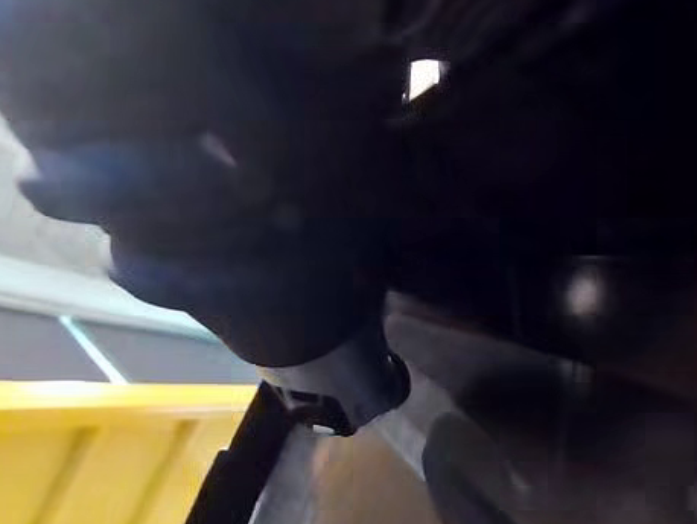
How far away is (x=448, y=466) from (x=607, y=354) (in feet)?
0.107

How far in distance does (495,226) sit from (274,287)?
0.039m

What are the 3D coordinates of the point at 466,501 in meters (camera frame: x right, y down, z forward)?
(0.019, 0.039, 0.070)

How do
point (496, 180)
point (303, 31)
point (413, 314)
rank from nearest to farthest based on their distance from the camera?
point (303, 31), point (496, 180), point (413, 314)

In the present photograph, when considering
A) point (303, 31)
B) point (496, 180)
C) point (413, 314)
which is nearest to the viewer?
point (303, 31)

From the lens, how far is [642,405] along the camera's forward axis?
58 millimetres

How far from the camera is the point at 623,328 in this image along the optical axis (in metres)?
0.065

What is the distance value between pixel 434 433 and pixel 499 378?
0.016 meters

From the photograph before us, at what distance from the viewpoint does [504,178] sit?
0.223 feet

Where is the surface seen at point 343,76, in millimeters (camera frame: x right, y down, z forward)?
(0, -19, 49)

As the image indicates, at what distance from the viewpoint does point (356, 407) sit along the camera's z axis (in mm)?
79

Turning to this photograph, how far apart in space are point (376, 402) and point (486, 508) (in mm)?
24

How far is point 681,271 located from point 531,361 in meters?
0.025

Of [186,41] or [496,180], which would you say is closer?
[186,41]

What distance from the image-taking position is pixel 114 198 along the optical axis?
53 millimetres

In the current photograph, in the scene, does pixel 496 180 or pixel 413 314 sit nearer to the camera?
pixel 496 180

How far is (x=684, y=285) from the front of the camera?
6.1 centimetres

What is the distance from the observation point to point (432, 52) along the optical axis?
0.053 m

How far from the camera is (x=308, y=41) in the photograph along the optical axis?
45 mm

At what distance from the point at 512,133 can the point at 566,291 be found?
0.027 meters

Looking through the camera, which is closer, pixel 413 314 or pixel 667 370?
pixel 667 370

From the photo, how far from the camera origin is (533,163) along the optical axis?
0.067m

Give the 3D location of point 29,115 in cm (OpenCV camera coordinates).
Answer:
(-3.1, -1.4, 5.0)
